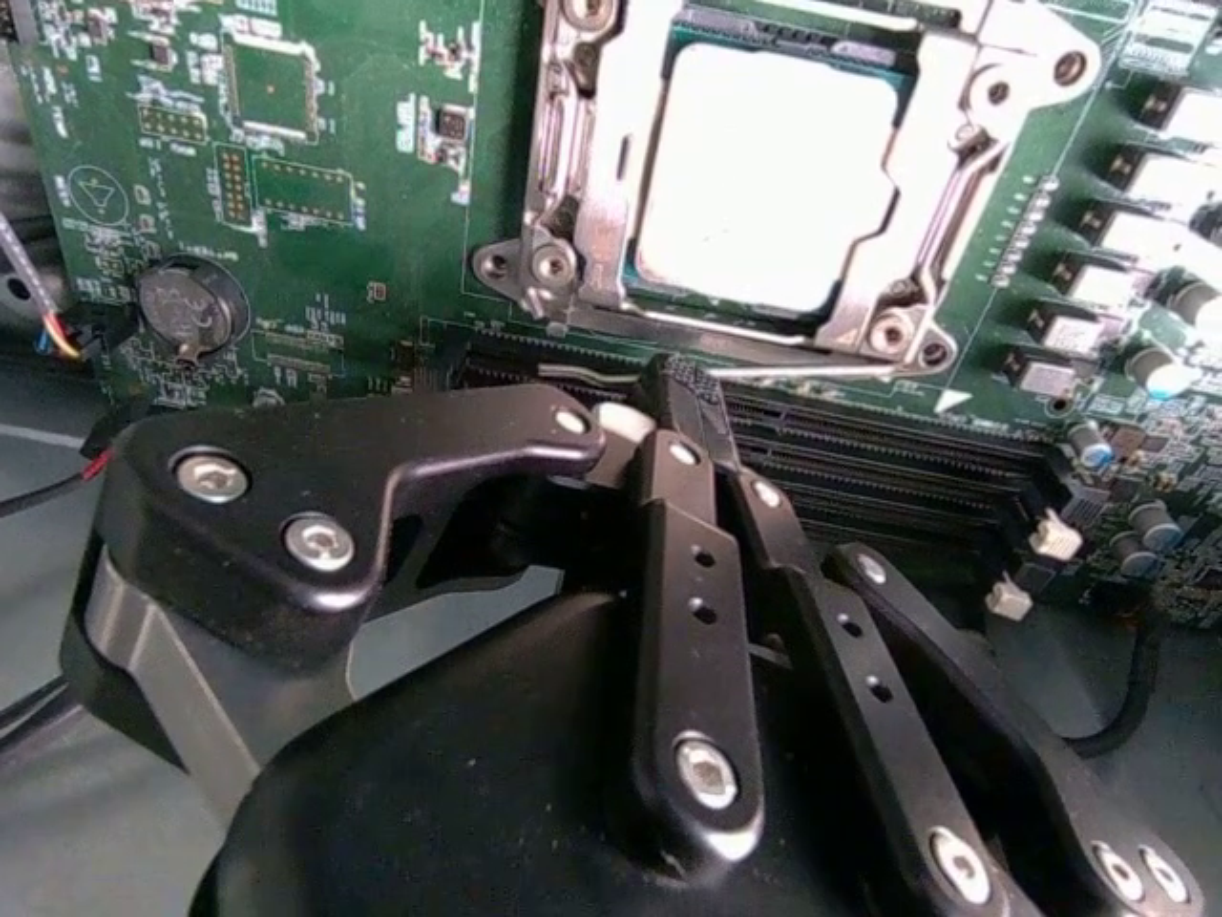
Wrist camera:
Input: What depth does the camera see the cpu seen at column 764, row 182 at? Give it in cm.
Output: 13.5
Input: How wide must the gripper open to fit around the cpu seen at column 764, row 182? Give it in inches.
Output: 1.7
